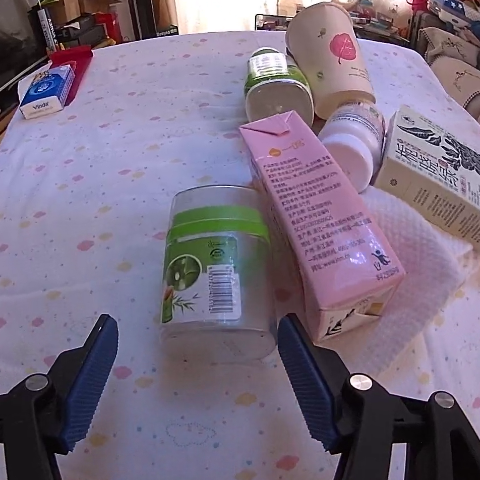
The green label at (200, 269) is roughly three centimetres across.
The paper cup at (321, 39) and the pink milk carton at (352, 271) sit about nineteen centimetres from each other.
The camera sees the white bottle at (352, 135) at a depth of seventeen centimetres.
